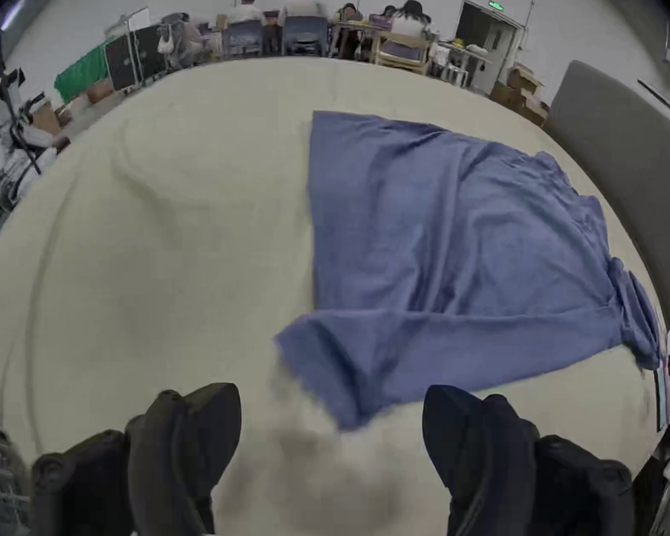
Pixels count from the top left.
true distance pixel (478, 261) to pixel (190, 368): 27.2 cm.
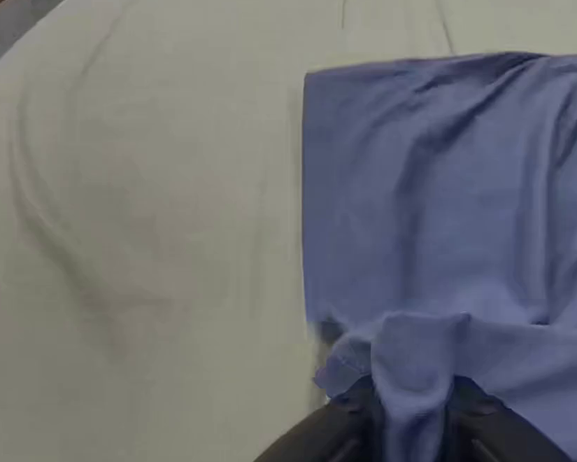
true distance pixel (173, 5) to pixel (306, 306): 63.6 cm.
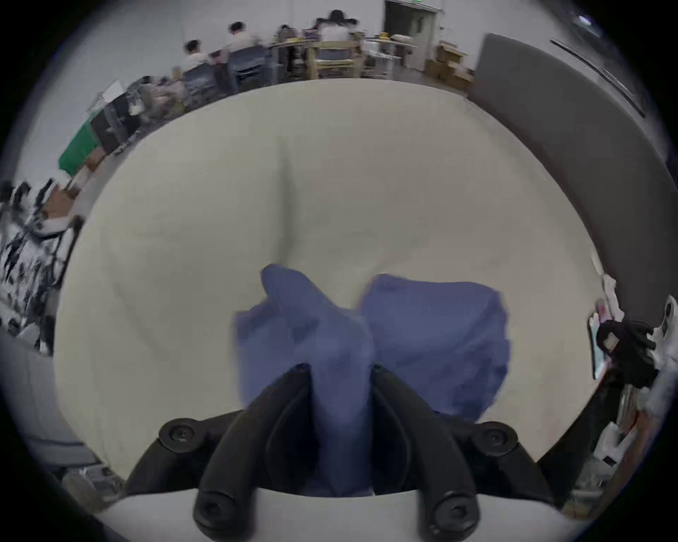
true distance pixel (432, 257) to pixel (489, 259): 11.2 cm.
